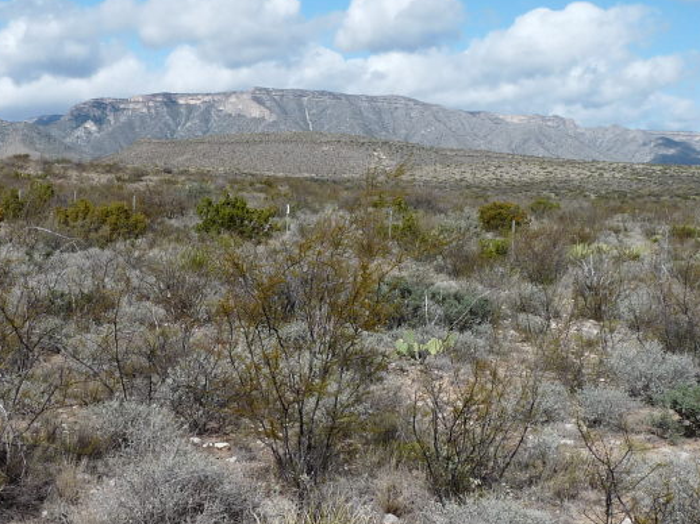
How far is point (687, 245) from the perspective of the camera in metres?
15.0

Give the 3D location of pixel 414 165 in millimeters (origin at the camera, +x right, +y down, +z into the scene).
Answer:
(536, -836, 5804)

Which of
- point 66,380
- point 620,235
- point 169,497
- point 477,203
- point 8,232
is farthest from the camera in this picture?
point 477,203

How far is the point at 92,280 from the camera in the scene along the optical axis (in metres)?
8.65

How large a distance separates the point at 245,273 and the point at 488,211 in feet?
46.2

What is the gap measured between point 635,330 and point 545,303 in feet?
4.58

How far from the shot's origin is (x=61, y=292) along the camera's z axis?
25.6 ft

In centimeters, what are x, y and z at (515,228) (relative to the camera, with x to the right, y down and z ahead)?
(357, -73, 1492)

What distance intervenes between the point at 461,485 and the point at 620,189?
146ft

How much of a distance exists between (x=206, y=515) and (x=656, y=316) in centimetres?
687

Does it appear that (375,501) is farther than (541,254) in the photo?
No

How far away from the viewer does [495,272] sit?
39.0 feet

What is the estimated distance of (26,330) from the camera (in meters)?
5.54

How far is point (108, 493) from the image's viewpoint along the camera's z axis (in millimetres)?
4131

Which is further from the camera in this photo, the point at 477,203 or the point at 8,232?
the point at 477,203

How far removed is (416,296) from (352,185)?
80.1 feet

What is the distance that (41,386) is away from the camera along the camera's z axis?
18.8ft

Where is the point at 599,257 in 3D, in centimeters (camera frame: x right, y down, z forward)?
(421, -8, 1178)

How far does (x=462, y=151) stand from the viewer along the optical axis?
79531 mm

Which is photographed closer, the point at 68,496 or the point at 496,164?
the point at 68,496

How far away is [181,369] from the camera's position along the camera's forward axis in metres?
6.08

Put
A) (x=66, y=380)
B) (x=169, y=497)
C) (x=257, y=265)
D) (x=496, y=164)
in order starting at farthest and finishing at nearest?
(x=496, y=164), (x=66, y=380), (x=257, y=265), (x=169, y=497)

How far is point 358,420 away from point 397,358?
253cm
